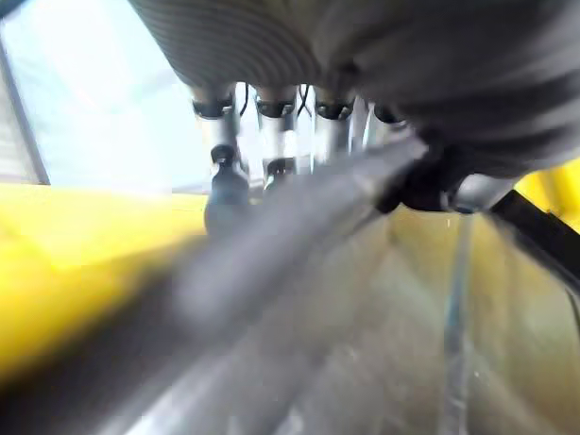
The surface at (283, 273) vs the surface at (371, 100): how much deeper into the scene is the first? A rough figure will do. 3 cm
Is the surface at (567, 154) more in the foreground than the surface at (247, 294)? Answer yes or no. yes
The surface at (520, 378) and the surface at (511, 318): which one is nearer to the camera? the surface at (520, 378)
How far off is the surface at (435, 197) from whoever took this picture? A rough figure will do. 9 cm
